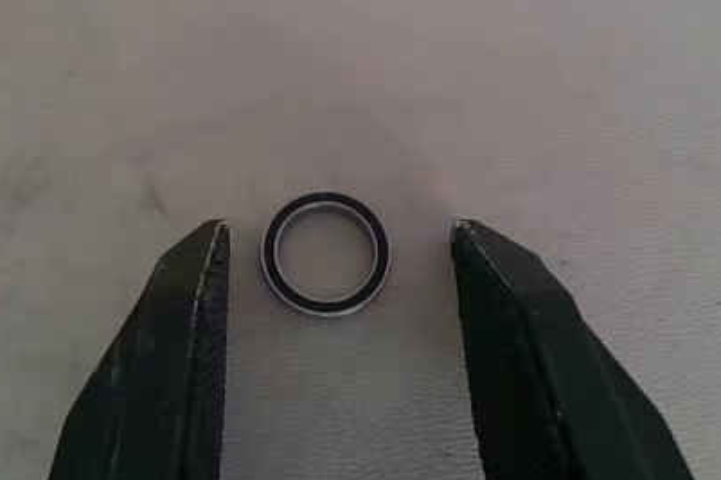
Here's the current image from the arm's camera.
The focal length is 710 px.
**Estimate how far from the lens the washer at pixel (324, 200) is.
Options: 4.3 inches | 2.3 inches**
4.3 inches

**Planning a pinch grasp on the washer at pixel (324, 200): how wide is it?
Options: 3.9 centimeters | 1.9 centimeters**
1.9 centimeters

